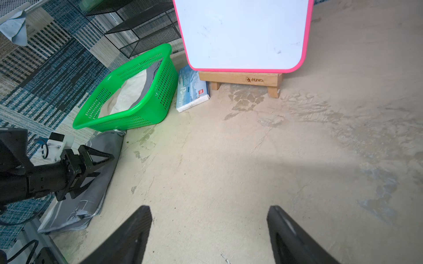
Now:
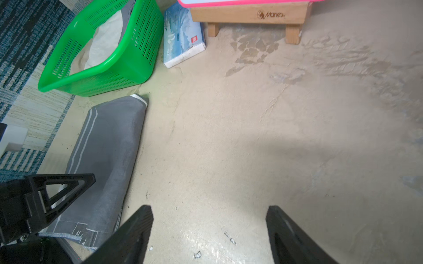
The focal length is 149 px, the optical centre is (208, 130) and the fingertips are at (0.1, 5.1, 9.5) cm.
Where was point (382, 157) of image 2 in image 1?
[342, 184]
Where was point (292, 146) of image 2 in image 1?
[275, 176]
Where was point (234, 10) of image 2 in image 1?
[229, 75]
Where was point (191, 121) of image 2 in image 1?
[196, 154]
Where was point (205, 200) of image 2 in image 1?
[205, 224]
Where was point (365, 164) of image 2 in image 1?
[331, 190]
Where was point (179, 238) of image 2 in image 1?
[180, 261]
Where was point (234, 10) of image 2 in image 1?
[229, 76]
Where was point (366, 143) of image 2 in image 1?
[330, 173]
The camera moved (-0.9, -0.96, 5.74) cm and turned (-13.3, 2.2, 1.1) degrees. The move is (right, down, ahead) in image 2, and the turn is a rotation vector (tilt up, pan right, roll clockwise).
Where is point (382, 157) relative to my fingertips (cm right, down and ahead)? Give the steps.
In image 1: (342, 184)
Lens distortion: small
Without the rotation = (342, 184) rotated by (13.3, -2.2, -1.1) degrees = (326, 144)
Shift in x = 326 - 382 = -56 px
Pixels from centre = 326 - 208 = 118 px
Depth = (focal length · move right - pixels from centre · move ahead) / shift = (149 · (-0.9) - 118 · 5.74) / (-56) = (-134.1 - 677.32) / (-56) = -811.42 / (-56) = 14.5 cm
Right of the camera ≈ 17.0 cm
Down from the camera ≈ 2.4 cm
Offset = (right, down, depth) - fingertips = (17.0, 2.4, 14.5) - (0.1, 5.1, 9.5) = (16.9, -2.7, 5.0) cm
Between the fingers? no
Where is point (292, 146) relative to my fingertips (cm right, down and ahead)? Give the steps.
In image 1: (275, 176)
Lens distortion: small
Without the rotation = (275, 176) rotated by (13.3, -2.2, -1.1) degrees = (266, 138)
Shift in x = 266 - 292 = -26 px
Pixels from centre = 266 - 208 = 58 px
Depth = (focal length · move right - pixels from centre · move ahead) / shift = (149 · (-0.9) - 58 · 5.74) / (-26) = (-134.1 - 332.92) / (-26) = -467.02 / (-26) = 18.0 cm
Right of the camera = (x - centre x) · depth / focal length = (292 - 208) · 18.0 / 149 = 10.1 cm
Down from the camera = (y - centre y) · depth / focal length = (146 - 130) · 18.0 / 149 = 1.9 cm
Offset = (right, down, depth) - fingertips = (10.1, 1.9, 18.0) - (0.1, 5.1, 9.5) = (10.0, -3.2, 8.5) cm
Between the fingers? no
